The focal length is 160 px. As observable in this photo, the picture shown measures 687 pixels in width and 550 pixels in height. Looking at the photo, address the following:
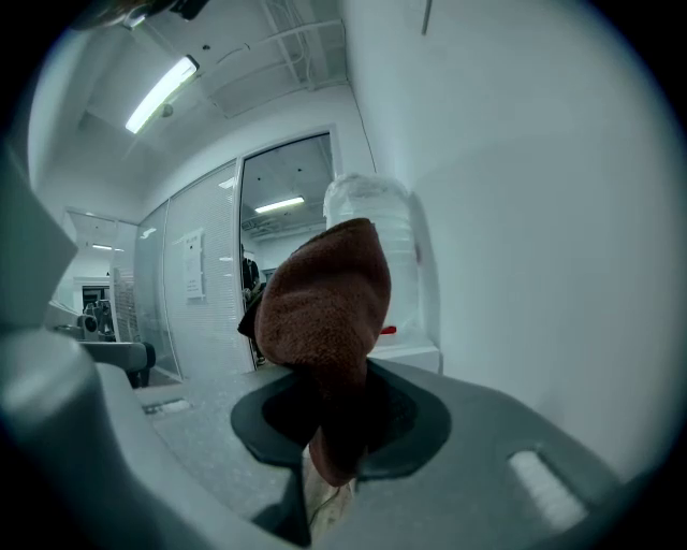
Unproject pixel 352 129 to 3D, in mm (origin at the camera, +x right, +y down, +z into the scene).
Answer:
(55, -1145, 1009)

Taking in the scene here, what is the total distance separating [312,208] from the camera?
371.6 cm

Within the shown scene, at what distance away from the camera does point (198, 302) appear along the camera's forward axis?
1.240 m

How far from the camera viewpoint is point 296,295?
0.081m

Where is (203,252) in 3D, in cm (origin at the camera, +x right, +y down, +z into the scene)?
(-135.7, -22.6, 125.5)

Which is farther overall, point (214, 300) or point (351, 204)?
point (214, 300)

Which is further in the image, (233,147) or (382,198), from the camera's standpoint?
(233,147)

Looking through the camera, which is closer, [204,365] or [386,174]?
[386,174]

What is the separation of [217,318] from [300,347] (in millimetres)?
1641

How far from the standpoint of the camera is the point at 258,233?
12.686ft

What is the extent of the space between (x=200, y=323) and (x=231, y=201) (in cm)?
120.8

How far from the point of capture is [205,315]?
1228mm

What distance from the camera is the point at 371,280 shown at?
0.315 feet

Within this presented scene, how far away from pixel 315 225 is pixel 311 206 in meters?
0.465

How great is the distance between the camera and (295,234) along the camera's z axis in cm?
379.3

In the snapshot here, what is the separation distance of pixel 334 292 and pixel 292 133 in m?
1.786

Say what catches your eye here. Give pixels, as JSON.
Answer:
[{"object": "glass partition", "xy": [203, 333]}]

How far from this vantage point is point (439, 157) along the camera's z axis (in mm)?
242
